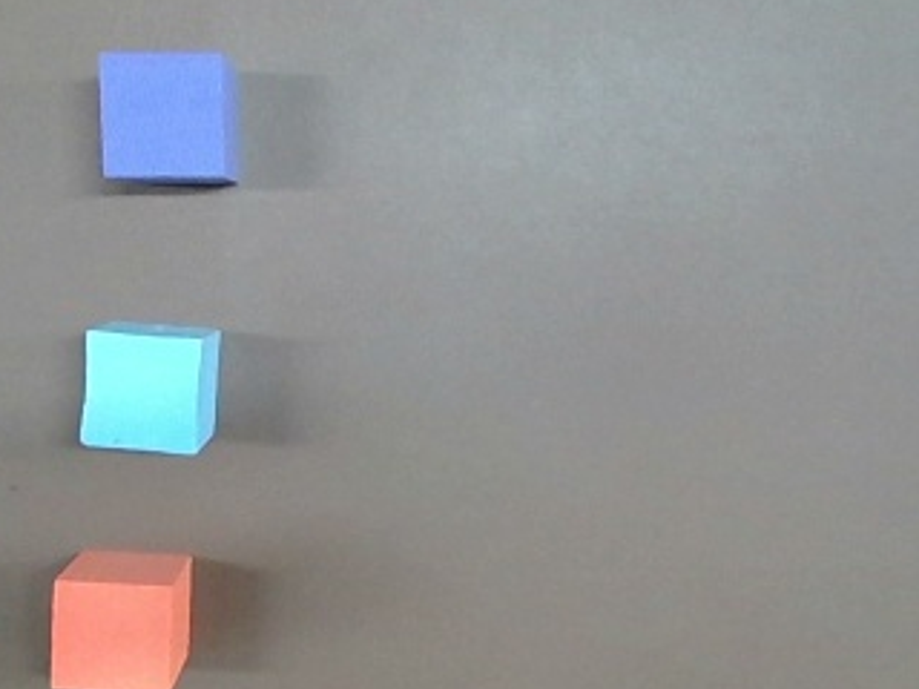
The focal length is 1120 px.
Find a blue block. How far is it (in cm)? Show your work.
Location: (168, 104)
Endpoints: (101, 119), (236, 119)
Apparent size = 236 - 101 = 135 px
True size ~ 6.5 cm
Depth = focal length * true size / apparent size = 1120 * 6.5 / 135 = 53.9 cm
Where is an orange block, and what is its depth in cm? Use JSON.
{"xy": [122, 601], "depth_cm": 57.7}
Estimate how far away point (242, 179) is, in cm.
60.8
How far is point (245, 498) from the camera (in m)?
0.63
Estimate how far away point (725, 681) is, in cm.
65.6
